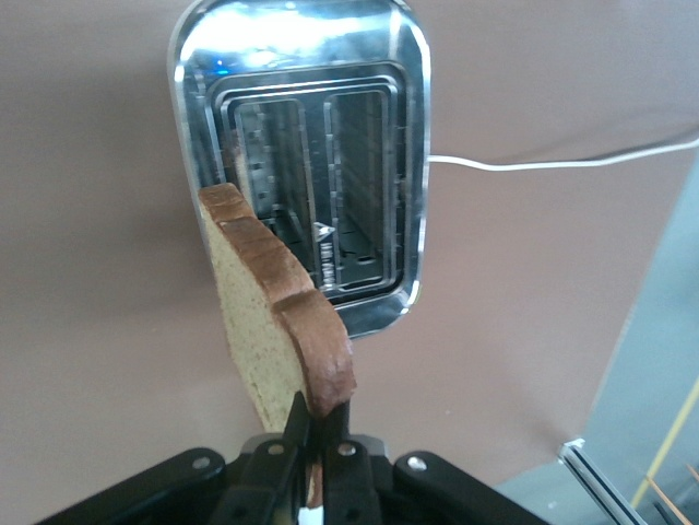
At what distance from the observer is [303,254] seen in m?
0.32

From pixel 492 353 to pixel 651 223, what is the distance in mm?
324

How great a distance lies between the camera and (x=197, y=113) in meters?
0.23

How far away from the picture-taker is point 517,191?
0.55 m

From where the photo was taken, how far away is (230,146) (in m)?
0.24

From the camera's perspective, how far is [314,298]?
0.15 metres

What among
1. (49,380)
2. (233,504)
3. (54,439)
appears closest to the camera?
(233,504)

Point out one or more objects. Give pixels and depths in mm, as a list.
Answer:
- bread (272, 318): 152 mm

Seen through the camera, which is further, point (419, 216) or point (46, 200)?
point (46, 200)

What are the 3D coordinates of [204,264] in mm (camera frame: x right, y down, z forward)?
(-164, 0, 468)

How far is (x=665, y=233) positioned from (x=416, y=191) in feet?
1.99

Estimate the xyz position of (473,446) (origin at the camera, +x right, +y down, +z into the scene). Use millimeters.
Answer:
(236, 356, 820)

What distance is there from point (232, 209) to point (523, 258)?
51.6 cm

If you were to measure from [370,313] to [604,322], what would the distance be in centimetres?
60.6

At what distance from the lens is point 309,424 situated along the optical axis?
13.8cm

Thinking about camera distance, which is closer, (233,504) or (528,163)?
(233,504)

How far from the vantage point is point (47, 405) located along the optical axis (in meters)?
0.49

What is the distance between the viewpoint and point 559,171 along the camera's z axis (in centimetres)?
55.8
